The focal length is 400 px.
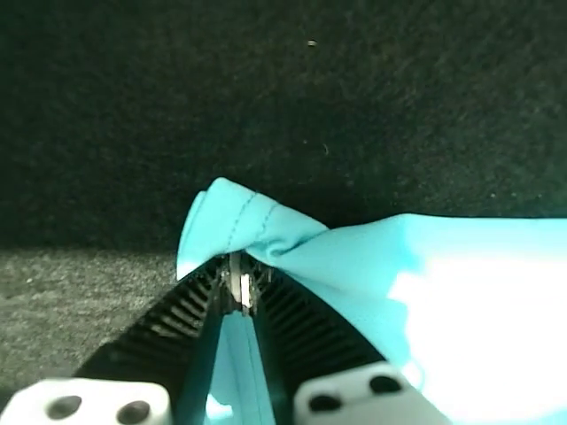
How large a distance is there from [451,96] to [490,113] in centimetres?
1.3

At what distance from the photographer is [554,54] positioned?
0.109 metres

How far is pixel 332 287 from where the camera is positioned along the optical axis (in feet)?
0.433

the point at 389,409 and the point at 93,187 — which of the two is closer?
the point at 389,409

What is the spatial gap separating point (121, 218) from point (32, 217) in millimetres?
27

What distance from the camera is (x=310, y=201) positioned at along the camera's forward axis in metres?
0.126

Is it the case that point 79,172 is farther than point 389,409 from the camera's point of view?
Yes

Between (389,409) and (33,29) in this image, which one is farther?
(33,29)

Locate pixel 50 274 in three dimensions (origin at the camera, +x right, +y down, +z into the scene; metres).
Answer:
(-0.074, 0.022, 0.135)

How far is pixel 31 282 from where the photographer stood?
0.135 m

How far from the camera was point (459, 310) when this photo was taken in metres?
0.138

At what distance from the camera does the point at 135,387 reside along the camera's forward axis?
74 mm

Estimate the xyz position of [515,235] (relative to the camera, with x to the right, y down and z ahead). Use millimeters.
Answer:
(78, 10, 131)

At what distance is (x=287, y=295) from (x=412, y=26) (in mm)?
78

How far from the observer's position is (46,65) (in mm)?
106

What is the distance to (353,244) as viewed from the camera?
0.129 m

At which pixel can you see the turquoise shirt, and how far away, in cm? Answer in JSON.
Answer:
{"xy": [462, 301], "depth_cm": 13.7}

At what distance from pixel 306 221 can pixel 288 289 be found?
2.5cm
